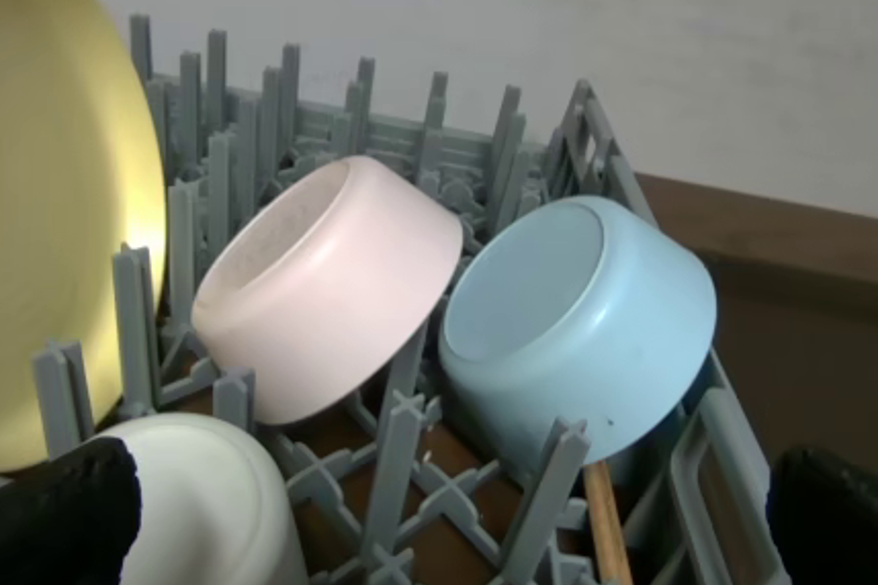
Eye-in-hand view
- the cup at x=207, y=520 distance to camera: 5.6 inches.
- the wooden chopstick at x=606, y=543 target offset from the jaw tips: Right: 2.4 inches, then down: 5.5 inches, then forward: 4.1 inches.
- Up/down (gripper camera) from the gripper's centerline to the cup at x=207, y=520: Down.
